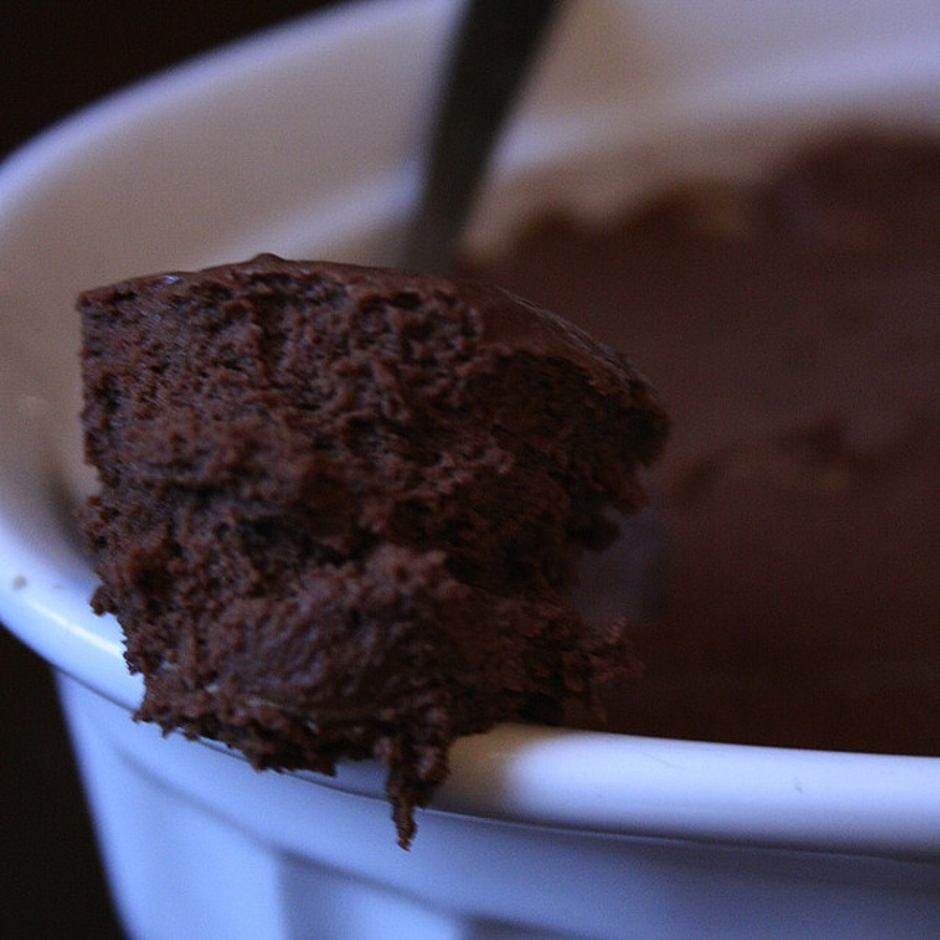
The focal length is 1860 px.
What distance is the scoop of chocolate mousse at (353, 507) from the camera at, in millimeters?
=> 154mm
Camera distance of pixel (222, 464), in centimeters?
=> 15.2cm
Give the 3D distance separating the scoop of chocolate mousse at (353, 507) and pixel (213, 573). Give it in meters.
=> 0.014m
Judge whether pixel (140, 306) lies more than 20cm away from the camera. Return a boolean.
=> False
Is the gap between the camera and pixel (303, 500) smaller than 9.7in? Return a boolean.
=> True
